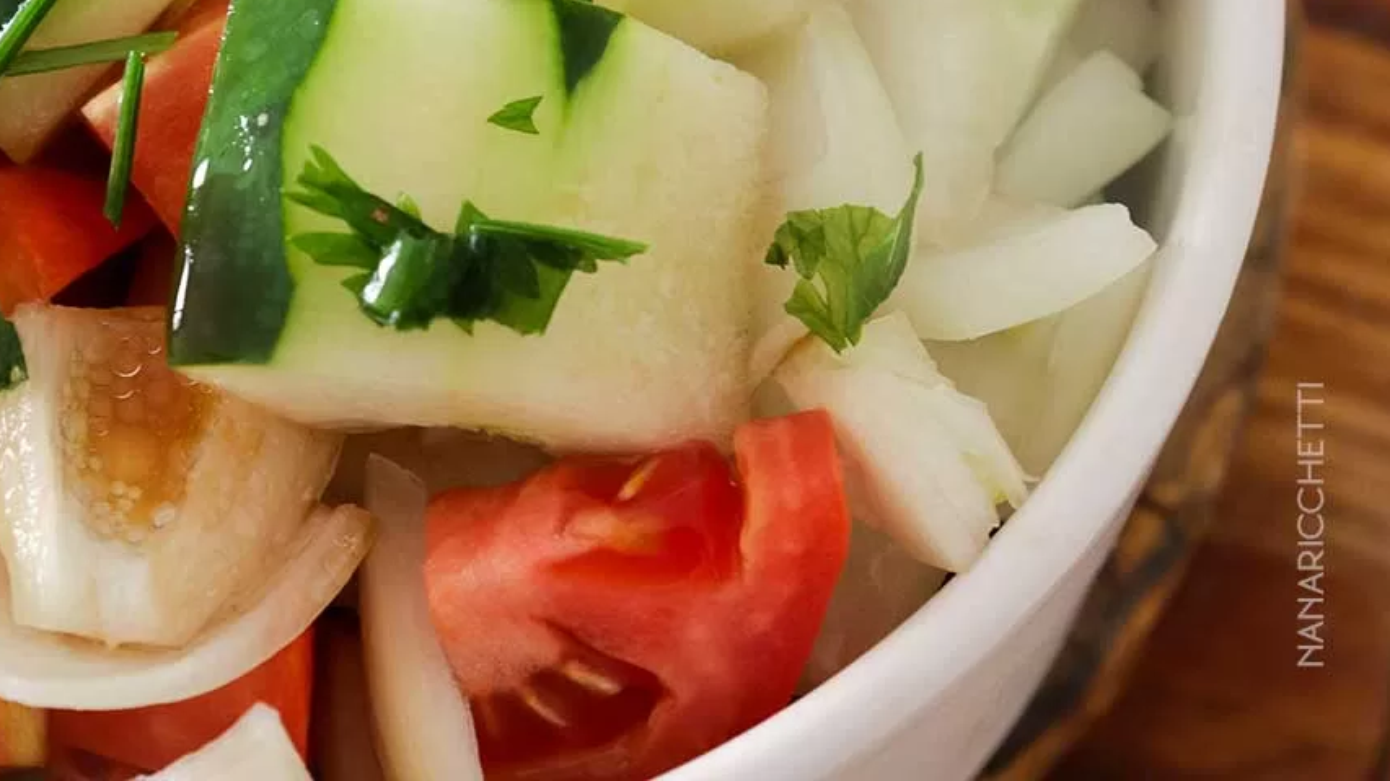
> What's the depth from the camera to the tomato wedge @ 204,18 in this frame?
17.8 centimeters
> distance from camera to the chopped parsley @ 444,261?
15.7 centimeters
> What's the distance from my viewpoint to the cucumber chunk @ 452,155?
16.2 centimeters
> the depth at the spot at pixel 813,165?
17.6 centimeters
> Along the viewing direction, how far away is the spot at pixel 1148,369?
17.3 centimeters
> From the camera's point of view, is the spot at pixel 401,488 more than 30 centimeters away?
No
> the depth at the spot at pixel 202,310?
15.9 centimeters
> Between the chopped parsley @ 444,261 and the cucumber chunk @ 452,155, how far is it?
0.8 centimeters
